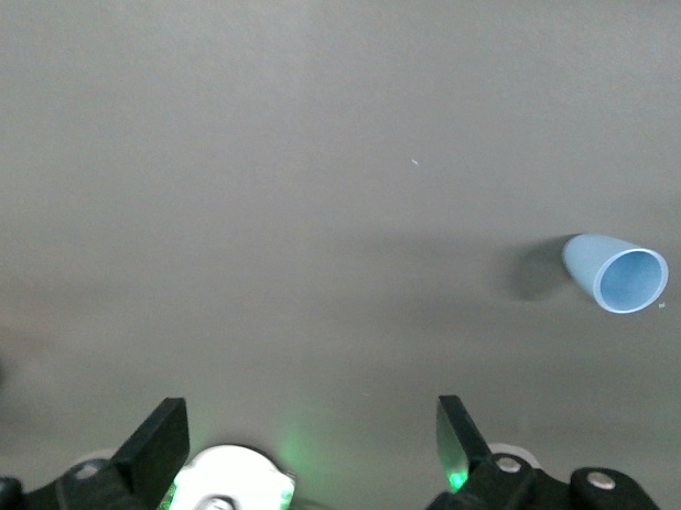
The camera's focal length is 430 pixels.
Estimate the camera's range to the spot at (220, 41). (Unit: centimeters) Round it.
48
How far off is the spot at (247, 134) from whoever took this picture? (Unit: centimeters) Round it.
52
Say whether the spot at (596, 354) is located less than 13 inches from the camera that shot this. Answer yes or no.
No.
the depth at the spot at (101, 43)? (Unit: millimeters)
484
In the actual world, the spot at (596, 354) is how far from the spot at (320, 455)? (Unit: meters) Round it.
0.45
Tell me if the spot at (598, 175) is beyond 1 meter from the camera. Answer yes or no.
No.
